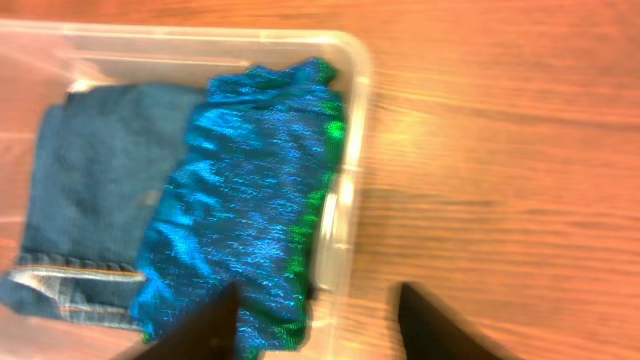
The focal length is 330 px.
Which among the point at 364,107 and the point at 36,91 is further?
the point at 36,91

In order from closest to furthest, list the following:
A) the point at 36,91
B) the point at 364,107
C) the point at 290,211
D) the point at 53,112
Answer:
the point at 364,107 → the point at 290,211 → the point at 53,112 → the point at 36,91

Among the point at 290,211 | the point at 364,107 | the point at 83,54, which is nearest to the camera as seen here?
the point at 364,107

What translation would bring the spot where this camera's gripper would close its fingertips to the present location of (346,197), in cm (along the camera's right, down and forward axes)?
(1.9, -2.3, 11.9)

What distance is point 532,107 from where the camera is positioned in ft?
1.037

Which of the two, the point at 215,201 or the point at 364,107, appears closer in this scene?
the point at 364,107

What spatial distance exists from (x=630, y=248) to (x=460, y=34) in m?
0.260

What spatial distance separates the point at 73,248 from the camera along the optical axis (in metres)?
0.303

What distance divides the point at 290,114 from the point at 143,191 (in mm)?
182

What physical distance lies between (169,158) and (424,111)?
263 millimetres

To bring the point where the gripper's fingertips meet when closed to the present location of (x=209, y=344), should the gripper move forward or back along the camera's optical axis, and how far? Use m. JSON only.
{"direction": "back", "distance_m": 0.030}

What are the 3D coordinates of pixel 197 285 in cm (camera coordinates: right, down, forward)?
(-9.1, 8.1, 24.6)

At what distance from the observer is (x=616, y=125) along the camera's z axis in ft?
0.996

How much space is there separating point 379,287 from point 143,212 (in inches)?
9.93

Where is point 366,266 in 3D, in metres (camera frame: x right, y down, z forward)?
(0.053, 0.093, 0.345)

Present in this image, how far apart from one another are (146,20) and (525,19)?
0.422 m

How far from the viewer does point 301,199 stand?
0.238 m

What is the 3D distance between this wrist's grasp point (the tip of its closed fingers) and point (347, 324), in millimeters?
284

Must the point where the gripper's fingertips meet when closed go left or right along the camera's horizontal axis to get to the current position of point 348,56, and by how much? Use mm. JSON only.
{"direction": "right", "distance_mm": 21}

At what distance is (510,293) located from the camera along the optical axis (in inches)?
12.60

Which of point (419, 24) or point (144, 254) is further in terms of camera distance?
point (419, 24)

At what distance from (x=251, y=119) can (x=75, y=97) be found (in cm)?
23.3

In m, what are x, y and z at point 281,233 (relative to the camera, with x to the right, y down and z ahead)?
(-0.026, 0.040, 0.238)

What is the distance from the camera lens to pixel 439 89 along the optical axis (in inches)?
13.05

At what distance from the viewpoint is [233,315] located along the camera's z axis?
0.259 ft

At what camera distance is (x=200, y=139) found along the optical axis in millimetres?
269

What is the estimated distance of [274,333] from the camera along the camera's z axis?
23.6cm
